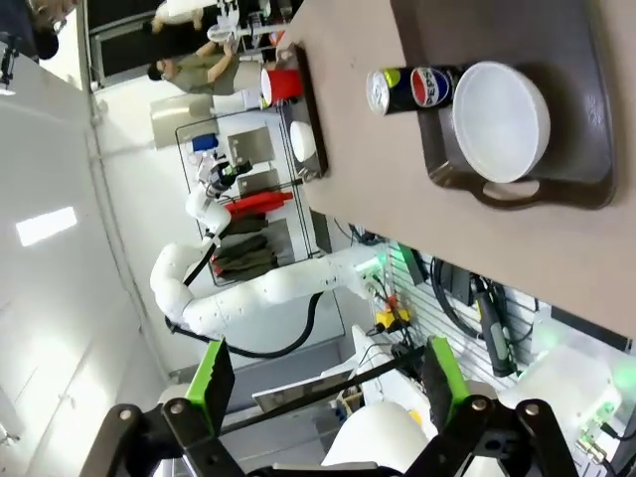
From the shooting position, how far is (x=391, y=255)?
1089 millimetres

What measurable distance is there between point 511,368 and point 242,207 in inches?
146.93

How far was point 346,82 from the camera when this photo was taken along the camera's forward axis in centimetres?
69.4

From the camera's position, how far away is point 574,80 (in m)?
0.236

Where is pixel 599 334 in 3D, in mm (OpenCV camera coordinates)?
(398, 126, 400)

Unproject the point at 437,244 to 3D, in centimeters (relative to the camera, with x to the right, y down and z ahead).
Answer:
(18.2, -0.2, 55.4)

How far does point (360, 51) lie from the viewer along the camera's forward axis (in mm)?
593

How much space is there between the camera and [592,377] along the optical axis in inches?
15.40

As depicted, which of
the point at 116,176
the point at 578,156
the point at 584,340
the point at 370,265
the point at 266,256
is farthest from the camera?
the point at 266,256

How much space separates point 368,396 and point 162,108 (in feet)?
10.872

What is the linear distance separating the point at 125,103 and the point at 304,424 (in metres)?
3.838

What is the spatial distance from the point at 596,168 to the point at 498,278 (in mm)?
214

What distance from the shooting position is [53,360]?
5.968ft

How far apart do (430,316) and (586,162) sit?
0.734 m

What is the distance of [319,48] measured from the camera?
0.763m

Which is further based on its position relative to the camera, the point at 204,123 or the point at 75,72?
the point at 204,123

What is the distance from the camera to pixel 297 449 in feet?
10.928

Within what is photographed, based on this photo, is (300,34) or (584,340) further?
(300,34)

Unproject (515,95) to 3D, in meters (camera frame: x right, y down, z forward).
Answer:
(0.194, -0.152, 0.306)

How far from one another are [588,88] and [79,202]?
11.013 feet

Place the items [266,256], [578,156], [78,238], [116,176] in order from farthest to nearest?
[266,256] → [116,176] → [78,238] → [578,156]

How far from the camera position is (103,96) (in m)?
3.005

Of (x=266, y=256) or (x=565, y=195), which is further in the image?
(x=266, y=256)
